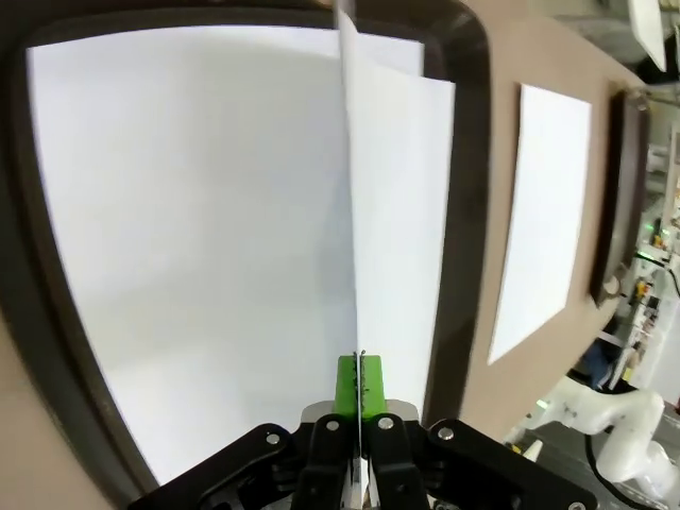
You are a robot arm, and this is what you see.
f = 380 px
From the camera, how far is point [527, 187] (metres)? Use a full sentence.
The depth of point [527, 187] is 0.34 metres.
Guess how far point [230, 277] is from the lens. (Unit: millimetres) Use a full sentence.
The distance from the camera to point [230, 277] is 185 millimetres.
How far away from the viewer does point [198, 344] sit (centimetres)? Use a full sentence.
Point [198, 344] appears at a camera distance of 18 centimetres.
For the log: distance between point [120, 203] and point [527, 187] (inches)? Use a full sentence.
The distance from point [120, 203] to point [527, 187] is 14 inches.
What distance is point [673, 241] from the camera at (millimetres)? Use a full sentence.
In camera coordinates, point [673, 241] has a depth of 1962 millimetres.
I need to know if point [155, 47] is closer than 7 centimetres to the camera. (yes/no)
No.
